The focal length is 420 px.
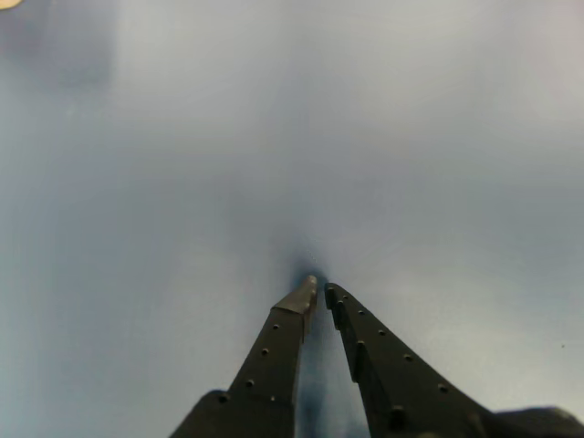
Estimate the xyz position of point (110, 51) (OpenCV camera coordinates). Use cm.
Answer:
(-7.4, -6.7, 15.7)

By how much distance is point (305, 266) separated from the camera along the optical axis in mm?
146

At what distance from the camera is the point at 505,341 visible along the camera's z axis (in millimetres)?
143

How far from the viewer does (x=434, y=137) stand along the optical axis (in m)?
0.150

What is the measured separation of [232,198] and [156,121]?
4.3 cm

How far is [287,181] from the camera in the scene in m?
0.150

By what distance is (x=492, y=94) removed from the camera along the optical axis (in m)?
0.151

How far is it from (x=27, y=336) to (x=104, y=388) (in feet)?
0.144

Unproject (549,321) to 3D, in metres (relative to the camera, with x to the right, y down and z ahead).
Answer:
(0.115, 0.049, 0.143)

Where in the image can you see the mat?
(182, 165)

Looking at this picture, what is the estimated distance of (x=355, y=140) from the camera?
151 millimetres

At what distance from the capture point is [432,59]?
153mm

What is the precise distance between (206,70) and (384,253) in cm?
9.7

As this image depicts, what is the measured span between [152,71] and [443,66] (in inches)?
4.64

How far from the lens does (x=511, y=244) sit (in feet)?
0.480
